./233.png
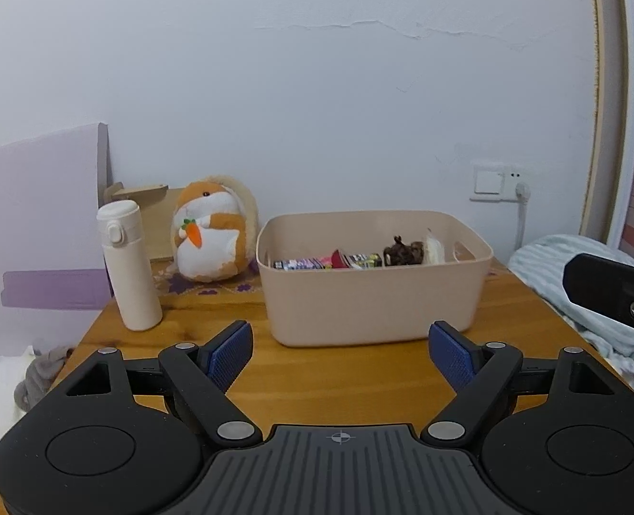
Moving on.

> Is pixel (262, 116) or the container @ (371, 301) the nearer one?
The container @ (371, 301)
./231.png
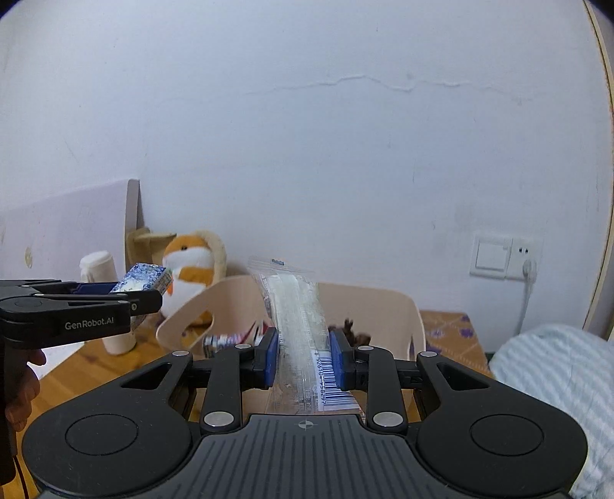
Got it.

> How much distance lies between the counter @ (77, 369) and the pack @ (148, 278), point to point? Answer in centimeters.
Approx. 36.0cm
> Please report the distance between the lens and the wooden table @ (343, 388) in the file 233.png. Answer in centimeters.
Approx. 38.0cm
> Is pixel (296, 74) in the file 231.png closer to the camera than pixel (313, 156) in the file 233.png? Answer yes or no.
Yes
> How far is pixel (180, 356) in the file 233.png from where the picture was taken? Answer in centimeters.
Approx. 9.4cm
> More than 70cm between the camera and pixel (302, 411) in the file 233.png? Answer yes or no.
No
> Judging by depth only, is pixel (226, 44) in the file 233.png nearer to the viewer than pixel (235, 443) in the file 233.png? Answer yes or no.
No
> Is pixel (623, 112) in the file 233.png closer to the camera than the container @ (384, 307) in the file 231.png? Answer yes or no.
No
